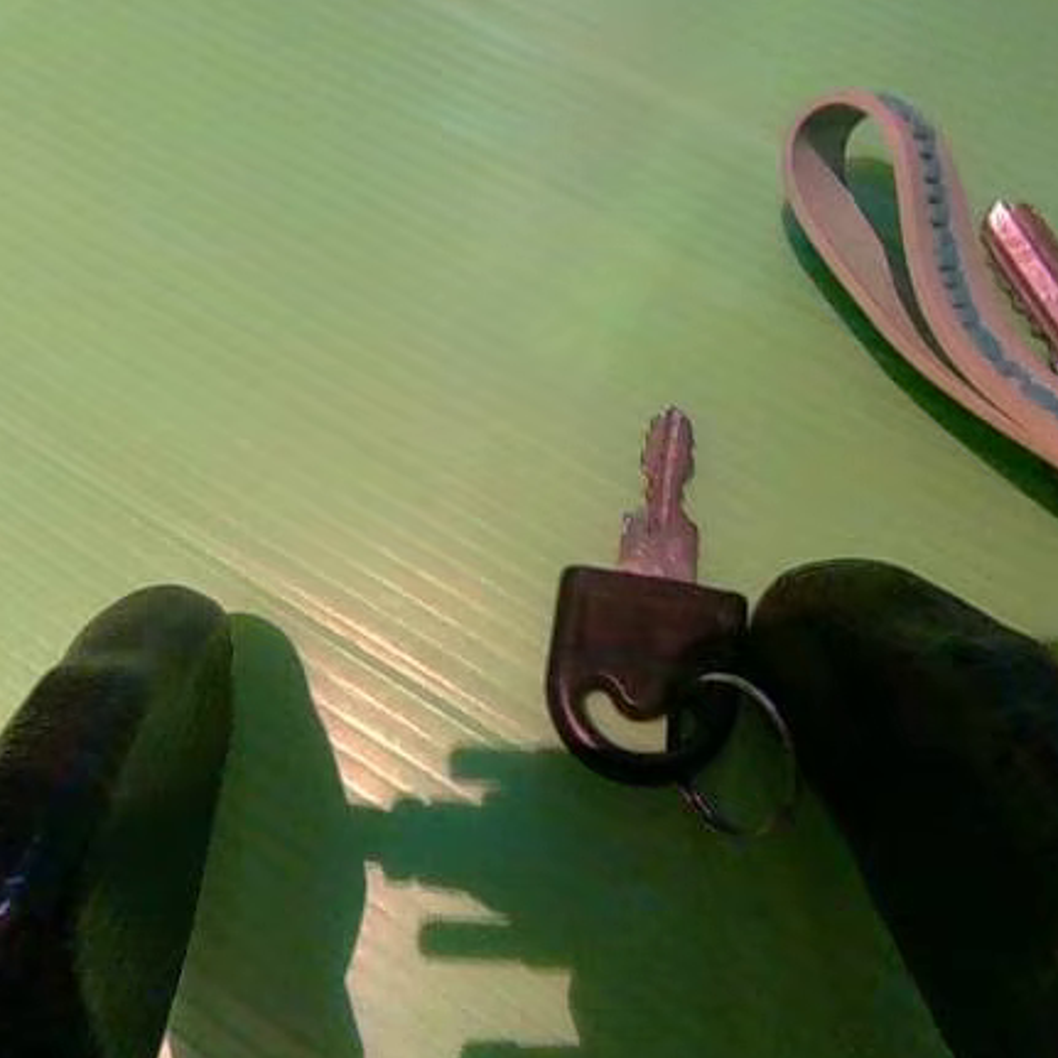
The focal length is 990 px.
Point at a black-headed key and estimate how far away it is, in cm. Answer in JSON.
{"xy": [634, 637], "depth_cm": 10.2}
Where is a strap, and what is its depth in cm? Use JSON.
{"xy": [958, 330], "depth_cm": 10.3}
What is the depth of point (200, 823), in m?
0.09
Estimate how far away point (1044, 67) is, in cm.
12.5
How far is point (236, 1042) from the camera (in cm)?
9.8
